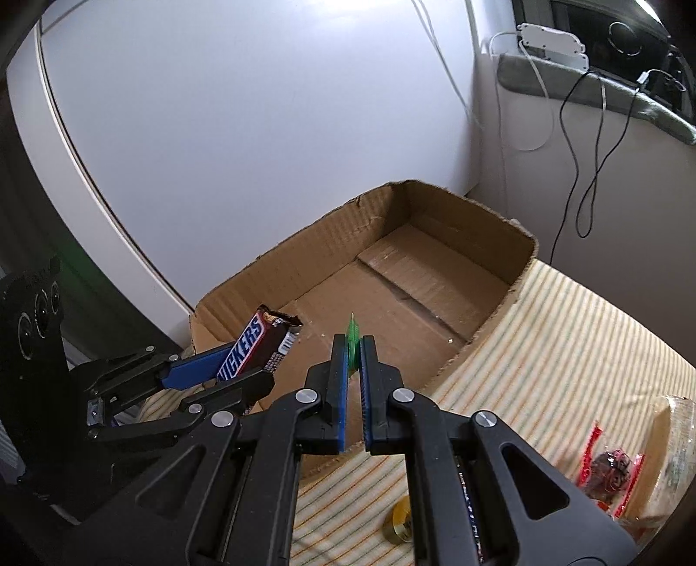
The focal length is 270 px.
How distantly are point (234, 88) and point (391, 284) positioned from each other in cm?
23.9

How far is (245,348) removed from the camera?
141 mm

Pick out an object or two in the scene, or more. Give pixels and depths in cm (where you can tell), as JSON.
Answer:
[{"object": "striped yellow cloth", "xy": [566, 348], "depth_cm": 16.5}, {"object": "box", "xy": [518, 253], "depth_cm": 19.3}, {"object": "red-wrapped sweet", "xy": [609, 470]}, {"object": "thin green packet", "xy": [353, 338], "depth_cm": 12.3}]

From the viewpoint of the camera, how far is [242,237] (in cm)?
26.6

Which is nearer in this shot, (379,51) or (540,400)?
(540,400)

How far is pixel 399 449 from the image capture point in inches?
2.51

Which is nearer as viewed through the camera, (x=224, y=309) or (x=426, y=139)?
(x=224, y=309)

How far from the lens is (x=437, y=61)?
0.31 m

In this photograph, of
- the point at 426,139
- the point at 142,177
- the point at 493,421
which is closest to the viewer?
the point at 493,421

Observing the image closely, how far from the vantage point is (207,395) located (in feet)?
0.35

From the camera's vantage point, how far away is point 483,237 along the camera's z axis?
225 mm

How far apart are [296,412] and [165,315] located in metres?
0.24

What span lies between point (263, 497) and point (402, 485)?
0.15 meters

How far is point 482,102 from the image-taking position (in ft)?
1.36

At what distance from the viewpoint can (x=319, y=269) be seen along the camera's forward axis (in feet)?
0.88

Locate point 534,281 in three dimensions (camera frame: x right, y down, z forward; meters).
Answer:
(0.181, 0.005, 0.217)

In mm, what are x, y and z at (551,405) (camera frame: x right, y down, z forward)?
(153, 98, 142)

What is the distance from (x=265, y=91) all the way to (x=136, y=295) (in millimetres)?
232
